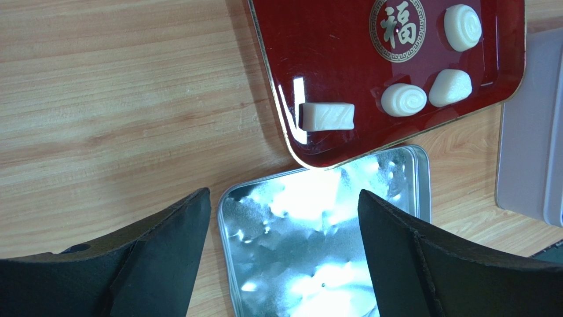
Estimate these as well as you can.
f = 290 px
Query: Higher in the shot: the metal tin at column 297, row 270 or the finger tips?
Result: the finger tips
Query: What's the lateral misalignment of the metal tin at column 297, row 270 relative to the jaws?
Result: 1.1cm to the right
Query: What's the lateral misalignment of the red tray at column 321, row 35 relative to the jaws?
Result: 2.6cm to the right
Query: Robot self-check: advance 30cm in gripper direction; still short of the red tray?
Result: no
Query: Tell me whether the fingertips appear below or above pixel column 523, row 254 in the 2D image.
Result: above
